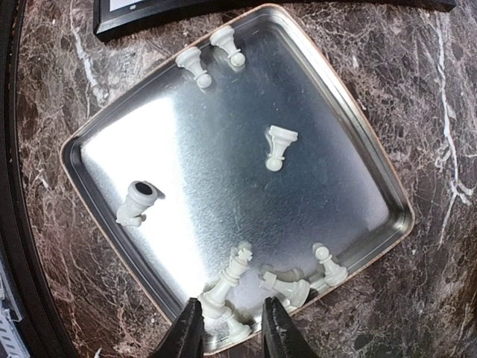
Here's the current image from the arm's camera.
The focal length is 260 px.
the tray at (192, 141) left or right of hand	Left.
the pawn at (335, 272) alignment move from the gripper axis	6.2 cm to the right, then 2.2 cm down.
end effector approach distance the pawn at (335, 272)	3.8 cm.
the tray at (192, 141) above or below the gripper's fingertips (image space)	Above.
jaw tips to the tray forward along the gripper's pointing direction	8.0 cm.
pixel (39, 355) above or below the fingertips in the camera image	Below.
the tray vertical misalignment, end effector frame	4.4 cm up.
